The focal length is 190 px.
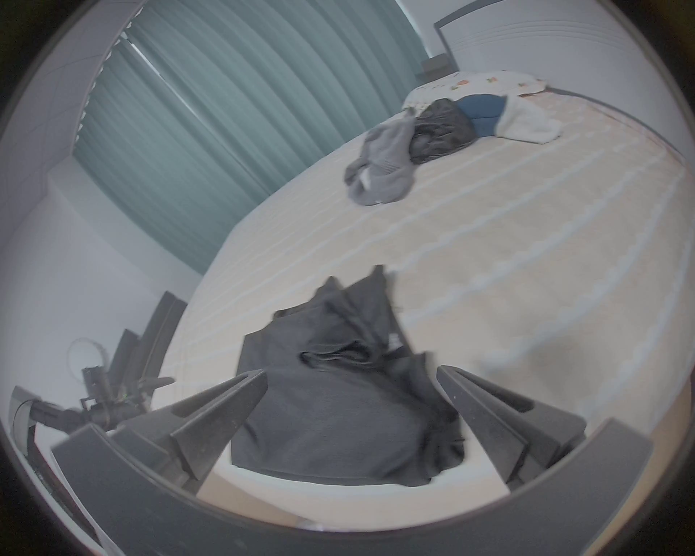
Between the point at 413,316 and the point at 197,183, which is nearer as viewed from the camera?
the point at 413,316

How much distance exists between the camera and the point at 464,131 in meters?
0.303

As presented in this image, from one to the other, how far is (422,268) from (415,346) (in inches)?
3.78

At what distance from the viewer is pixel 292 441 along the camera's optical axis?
0.530 feet

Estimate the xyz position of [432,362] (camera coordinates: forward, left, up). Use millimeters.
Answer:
(159, -80, -78)

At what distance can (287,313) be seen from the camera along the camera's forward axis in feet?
0.970

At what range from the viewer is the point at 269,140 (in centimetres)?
119.1

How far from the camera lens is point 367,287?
233 mm

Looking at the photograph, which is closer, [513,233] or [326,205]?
[513,233]

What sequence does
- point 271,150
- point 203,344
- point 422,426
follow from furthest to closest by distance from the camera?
point 271,150 → point 203,344 → point 422,426

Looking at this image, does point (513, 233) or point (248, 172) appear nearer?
point (513, 233)

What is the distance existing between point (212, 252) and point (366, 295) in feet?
7.795

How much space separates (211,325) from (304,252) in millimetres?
400

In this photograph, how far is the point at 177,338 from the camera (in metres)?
0.668

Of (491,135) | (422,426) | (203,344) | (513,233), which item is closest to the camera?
(422,426)

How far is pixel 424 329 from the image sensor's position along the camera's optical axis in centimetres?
18.2

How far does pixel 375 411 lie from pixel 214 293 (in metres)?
0.754

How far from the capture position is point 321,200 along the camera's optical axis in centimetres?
55.8

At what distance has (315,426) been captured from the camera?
16.2 cm

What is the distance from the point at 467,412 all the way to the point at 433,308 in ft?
0.443

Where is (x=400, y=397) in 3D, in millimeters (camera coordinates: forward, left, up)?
(146, -47, -105)

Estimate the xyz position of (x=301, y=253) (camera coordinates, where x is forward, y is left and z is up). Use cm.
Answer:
(41.6, 10.3, 5.6)

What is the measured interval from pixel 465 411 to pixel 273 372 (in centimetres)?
24.3
